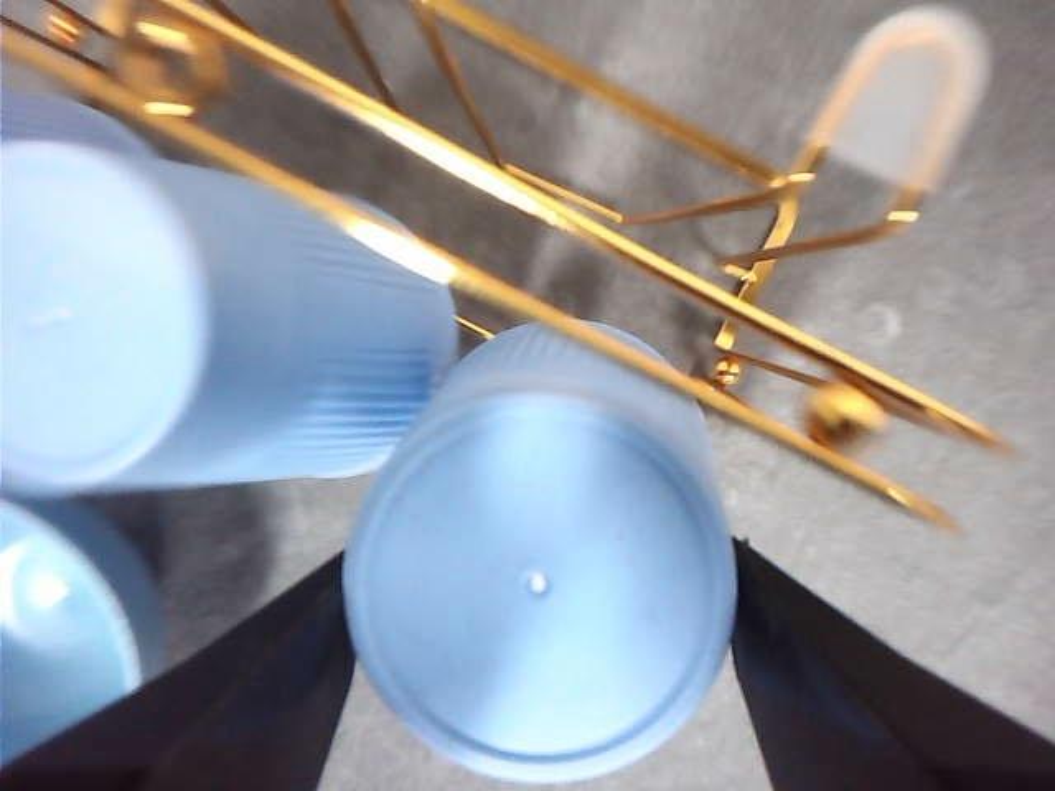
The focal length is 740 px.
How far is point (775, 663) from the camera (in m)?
0.098
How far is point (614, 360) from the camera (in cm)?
12.2
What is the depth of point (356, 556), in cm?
10.3
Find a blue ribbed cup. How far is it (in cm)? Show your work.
Location: (539, 575)
Opposite edges: (376, 481), (724, 655)
Size in pixels = sqrt((724 - 376)^2 + (655 - 481)^2) = 389 px
Real size ≈ 5.3 cm
Distance from the camera = focal length * real size / size in pixels = 740 * 5.3 / 389 = 10.1 cm
